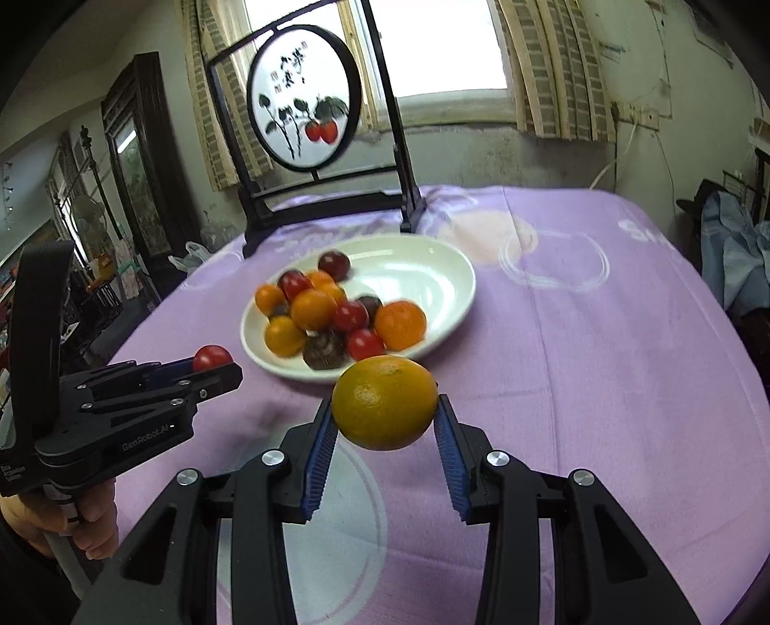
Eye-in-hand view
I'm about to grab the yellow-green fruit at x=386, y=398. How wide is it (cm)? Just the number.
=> 3.7
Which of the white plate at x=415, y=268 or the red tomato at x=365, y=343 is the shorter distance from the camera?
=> red tomato
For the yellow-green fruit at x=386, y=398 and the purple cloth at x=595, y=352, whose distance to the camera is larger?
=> purple cloth
